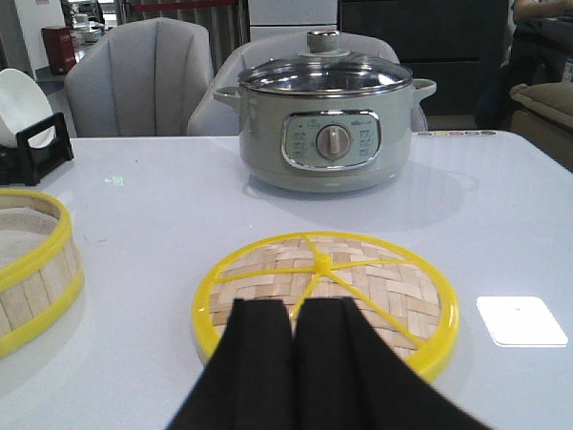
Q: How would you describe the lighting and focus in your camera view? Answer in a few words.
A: Brightly lit and mostly sharp
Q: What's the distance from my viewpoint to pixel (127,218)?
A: It's about 58.4 cm away.
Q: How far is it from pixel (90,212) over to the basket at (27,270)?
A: I get 23.8 cm.
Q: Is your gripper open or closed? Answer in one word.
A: Closed
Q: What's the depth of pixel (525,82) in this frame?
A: It's 201.6 cm away.
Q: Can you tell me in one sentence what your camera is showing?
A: A dark gripper reaches over a pale table holding a round woven lid with yellow trim, a matching round basket at the left, a small white square and a grey-green electric pot with a glass lid, with chairs behind.
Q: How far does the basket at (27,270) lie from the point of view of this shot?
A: Approximately 37.6 cm.
